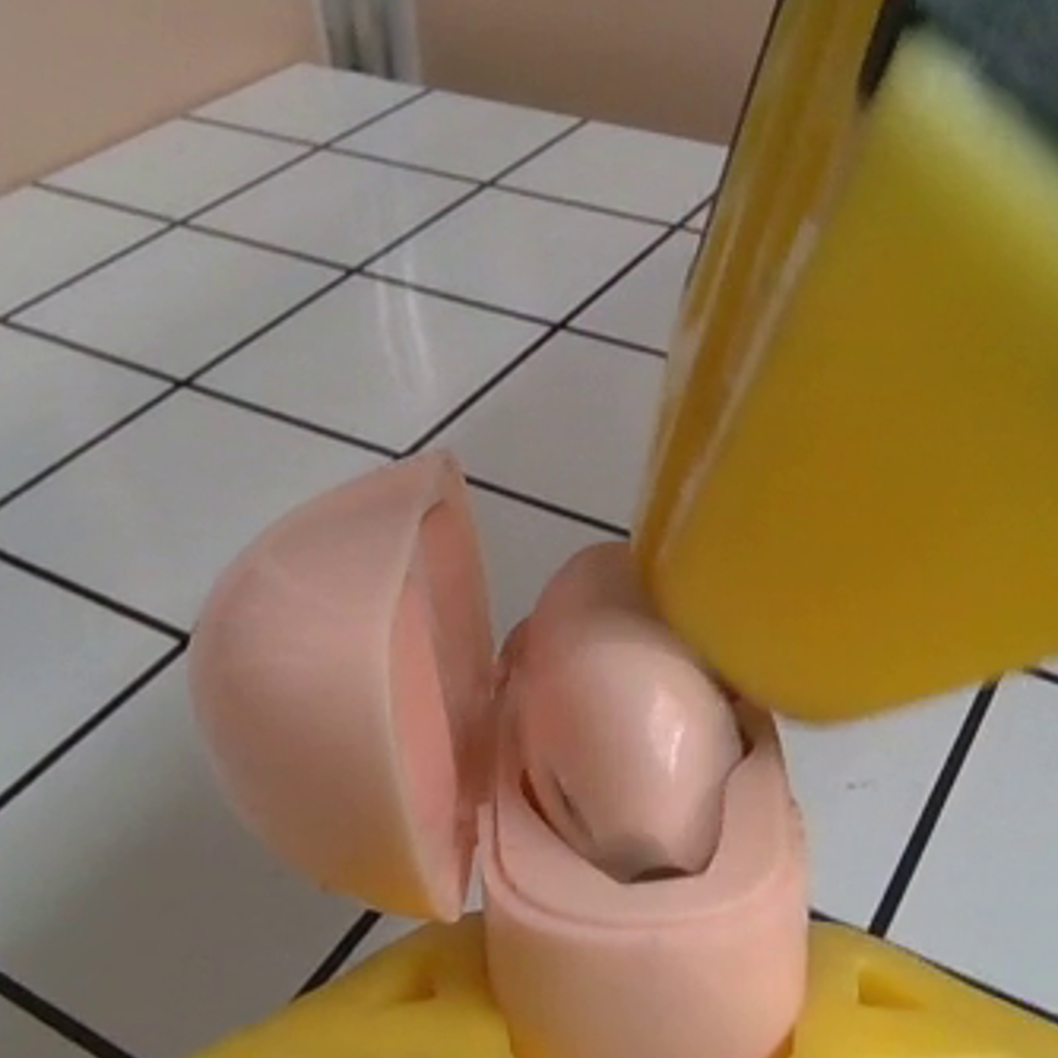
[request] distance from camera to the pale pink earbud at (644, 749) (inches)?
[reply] 3 inches
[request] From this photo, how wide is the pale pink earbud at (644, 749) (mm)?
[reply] 13 millimeters
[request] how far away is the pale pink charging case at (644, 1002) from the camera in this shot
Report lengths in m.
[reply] 0.07 meters
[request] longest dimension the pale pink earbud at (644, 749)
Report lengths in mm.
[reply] 19 millimeters
